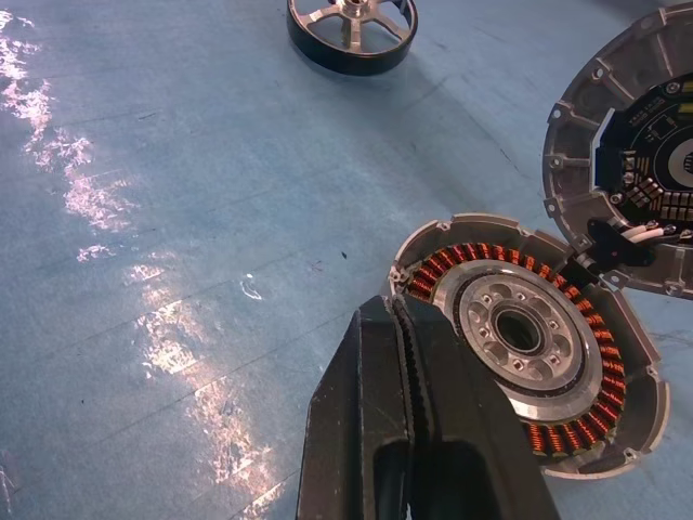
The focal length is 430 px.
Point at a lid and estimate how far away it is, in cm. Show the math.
Location: (619, 135)
Endpoints: (617, 36), (617, 286)
Size in pixels = 286 - 36 = 250 px
True size ~ 8.5 cm
Distance from the camera = focal length * true size / size in pixels = 430 * 8.5 / 250 = 14.6 cm
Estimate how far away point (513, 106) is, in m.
0.293
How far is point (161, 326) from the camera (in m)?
0.144
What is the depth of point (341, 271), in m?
0.176
